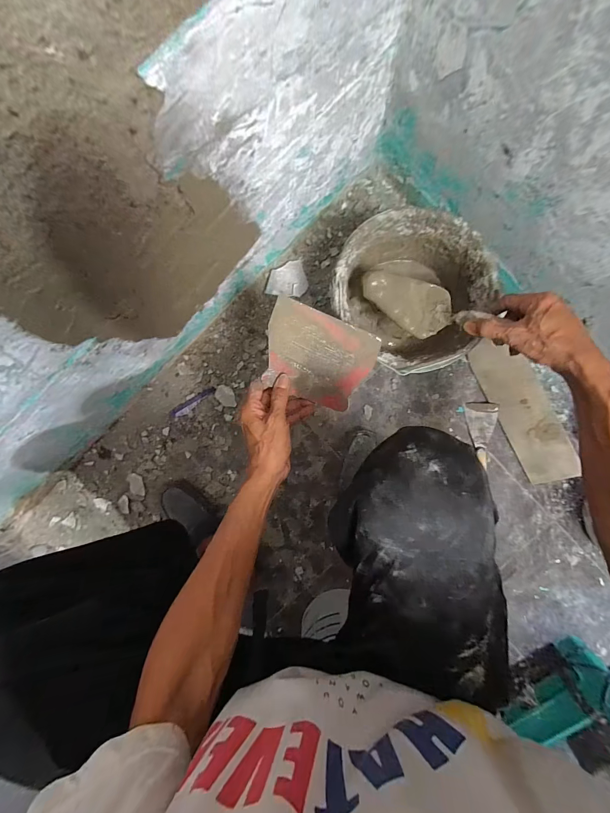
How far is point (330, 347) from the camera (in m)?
0.489
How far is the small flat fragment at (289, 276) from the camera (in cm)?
73.1
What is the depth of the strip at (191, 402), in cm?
74.0
